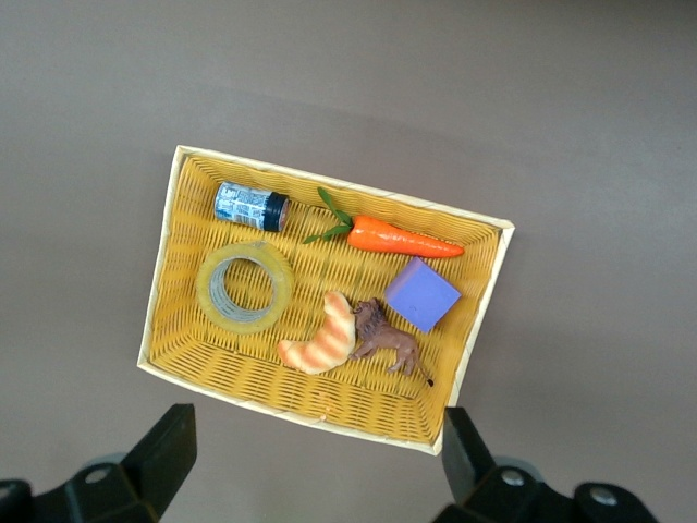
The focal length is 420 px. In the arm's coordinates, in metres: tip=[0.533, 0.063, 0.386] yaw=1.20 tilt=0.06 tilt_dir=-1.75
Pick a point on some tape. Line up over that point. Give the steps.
Tape: at (237, 320)
Spot straight below the gripper: (358, 271)
Gap right in the picture ~ -0.146 m
Gap up in the picture ~ -0.054 m
Picture right, in the arm's axes = (cos(yaw), sin(yaw)) = (cos(1.20), sin(1.20)) = (0.362, 0.932)
Picture up, in the arm's axes = (-sin(yaw), cos(yaw)) = (-0.932, 0.362)
Move = gap right * picture right + gap up * picture up = -0.146 * (0.362, 0.932) + (-0.054) * (-0.932, 0.362) = (-0.003, -0.156) m
New position = tip + move = (0.533, 0.063) + (-0.003, -0.156) = (0.530, -0.093) m
Length of the move = sqrt((-0.003)**2 + (-0.156)**2) = 0.156 m
Lined up already (within 0.02 m)? 0.156 >= 0.02, so no
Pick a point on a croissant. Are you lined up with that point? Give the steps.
Croissant: at (313, 356)
Spot straight below the gripper: (358, 271)
Gap right in the picture ~ -0.057 m
Gap up in the picture ~ -0.103 m
Picture right, in the arm's axes = (cos(yaw), sin(yaw)) = (cos(1.20), sin(1.20)) = (0.362, 0.932)
Picture up, in the arm's axes = (-sin(yaw), cos(yaw)) = (-0.932, 0.362)
Move = gap right * picture right + gap up * picture up = -0.057 * (0.362, 0.932) + (-0.103) * (-0.932, 0.362) = (0.075, -0.090) m
New position = tip + move = (0.533, 0.063) + (0.075, -0.090) = (0.608, -0.027) m
Length of the move = sqrt(0.075**2 + (-0.090)**2) = 0.117 m
Lined up (within 0.02 m)? 0.117 >= 0.02, so no
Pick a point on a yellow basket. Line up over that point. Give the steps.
Yellow basket: at (356, 400)
Spot straight below the gripper: (358, 271)
Gap right in the picture ~ -0.003 m
Gap up in the picture ~ -0.165 m
Picture right, in the arm's axes = (cos(yaw), sin(yaw)) = (cos(1.20), sin(1.20)) = (0.362, 0.932)
Picture up, in the arm's axes = (-sin(yaw), cos(yaw)) = (-0.932, 0.362)
Move = gap right * picture right + gap up * picture up = -0.003 * (0.362, 0.932) + (-0.165) * (-0.932, 0.362) = (0.153, -0.063) m
New position = tip + move = (0.533, 0.063) + (0.153, -0.063) = (0.686, 0.000) m
Length of the move = sqrt(0.153**2 + (-0.063)**2) = 0.165 m
Lined up already (within 0.02 m)? 0.165 >= 0.02, so no
